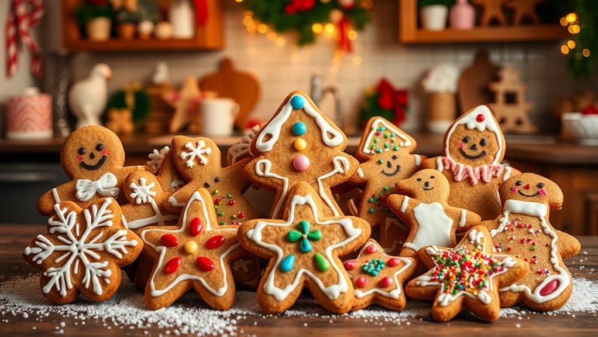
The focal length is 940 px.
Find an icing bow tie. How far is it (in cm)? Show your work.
Location: (97, 187)
Edge pixels: (76, 191), (117, 183)
Span in pixels = √((117 - 76)² + (191 - 183)²) = 42 px
Actual span ≈ 3.5 cm
Distance = focal length · actual span / span in pixels = 940 · 3.5 / 42 = 78.3 cm
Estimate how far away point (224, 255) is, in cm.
73.2
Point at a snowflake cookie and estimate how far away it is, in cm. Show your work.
Location: (82, 251)
Edge pixels: (42, 285), (119, 220)
Span in pixels = √((119 - 42)² + (285 - 220)²) = 101 px
Actual span ≈ 7.9 cm
Distance = focal length · actual span / span in pixels = 940 · 7.9 / 101 = 73.5 cm
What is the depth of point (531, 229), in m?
0.744
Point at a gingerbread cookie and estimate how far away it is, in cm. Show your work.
Location: (533, 242)
Edge pixels: (522, 174), (545, 309)
Span in pixels = √((545 - 522)² + (309 - 174)²) = 137 px
Actual span ≈ 10.8 cm
Distance = focal length · actual span / span in pixels = 940 · 10.8 / 137 = 74.1 cm
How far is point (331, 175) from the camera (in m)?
0.756
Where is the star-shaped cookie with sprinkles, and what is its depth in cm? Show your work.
Location: (304, 253)
Edge pixels: (302, 181), (323, 307)
Span in pixels = √((323 - 302)² + (307 - 181)²) = 128 px
Actual span ≈ 9.7 cm
Distance = focal length · actual span / span in pixels = 940 · 9.7 / 128 = 71.2 cm
